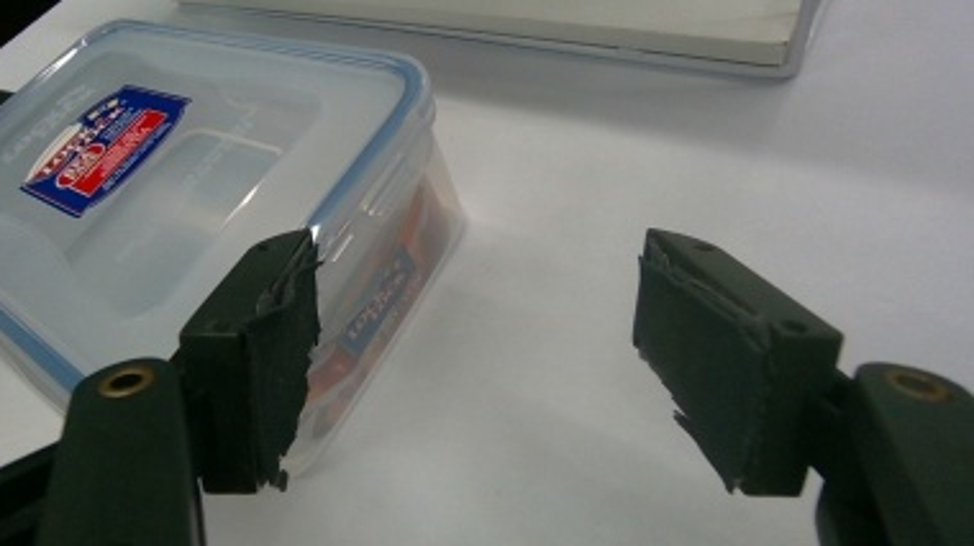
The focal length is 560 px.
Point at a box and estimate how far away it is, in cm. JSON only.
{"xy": [188, 142], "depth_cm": 17.5}
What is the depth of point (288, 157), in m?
0.158
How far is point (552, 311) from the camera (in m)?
0.180
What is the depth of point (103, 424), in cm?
6.0
